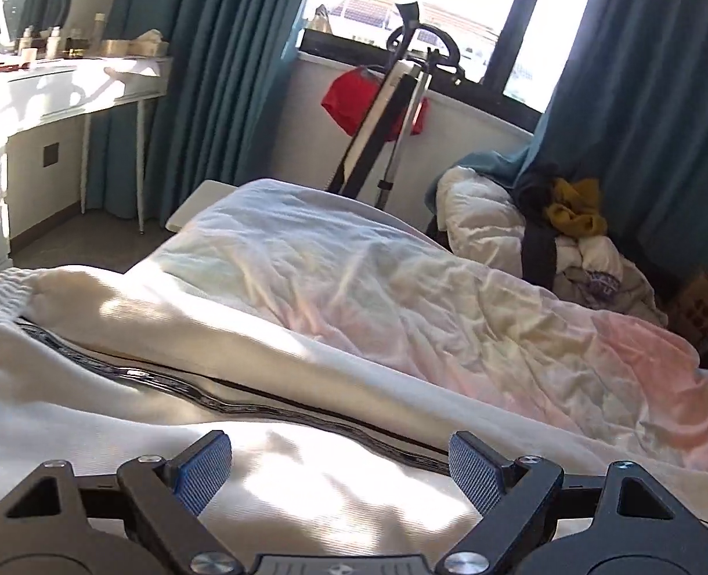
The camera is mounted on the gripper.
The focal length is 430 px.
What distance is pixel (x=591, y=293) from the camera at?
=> 46.3 inches.
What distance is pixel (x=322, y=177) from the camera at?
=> 68.2 inches.
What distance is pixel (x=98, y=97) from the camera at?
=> 43.2 inches.
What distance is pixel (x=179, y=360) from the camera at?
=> 11.4 inches.
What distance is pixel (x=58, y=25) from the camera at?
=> 40.7 inches.
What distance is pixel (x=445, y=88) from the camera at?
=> 62.3 inches.
